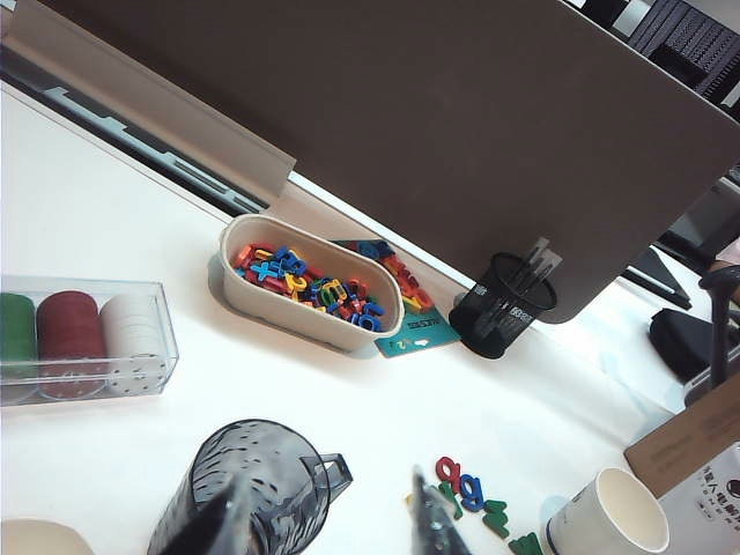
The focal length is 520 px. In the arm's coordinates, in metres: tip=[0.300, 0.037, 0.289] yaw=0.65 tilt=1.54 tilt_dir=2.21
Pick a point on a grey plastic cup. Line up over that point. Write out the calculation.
Grey plastic cup: pixel (254, 491)
Going straight down, the gripper lands: below the image
Offset right in the image ≈ 0.038 m
Offset up in the image ≈ 0.146 m
Image right, in the arm's axes = (cos(yaw), sin(yaw)) = (cos(0.65), sin(0.65)) = (0.796, 0.605)
Image up, in the arm's axes = (-sin(yaw), cos(yaw)) = (-0.605, 0.796)
Move = offset right × image right + offset up × image up = 0.038 × (0.796, 0.605) + 0.146 × (-0.605, 0.796) = (-0.058, 0.139) m
Goal = tip + move = (0.300, 0.037) + (-0.058, 0.139) = (0.242, 0.176) m
Length of the move = √((-0.058)² + 0.139²) = 0.151 m
Lined up already (within 0.02 m)? 0.151 ≥ 0.02, so no
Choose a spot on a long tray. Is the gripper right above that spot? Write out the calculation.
Long tray: pixel (311, 290)
Going straight down, the gripper lands: below the image
Offset right in the image ≈ 0.044 m
Offset up in the image ≈ 0.365 m
Image right, in the arm's axes = (cos(yaw), sin(yaw)) = (cos(0.65), sin(0.65)) = (0.796, 0.605)
Image up, in the arm's axes = (-sin(yaw), cos(yaw)) = (-0.605, 0.796)
Move = offset right × image right + offset up × image up = 0.044 × (0.796, 0.605) + 0.365 × (-0.605, 0.796) = (-0.186, 0.317) m
Goal = tip + move = (0.300, 0.037) + (-0.186, 0.317) = (0.114, 0.354) m
Length of the move = √((-0.186)² + 0.317²) = 0.368 m
Lined up (within 0.02 m)? 0.368 ≥ 0.02, so no
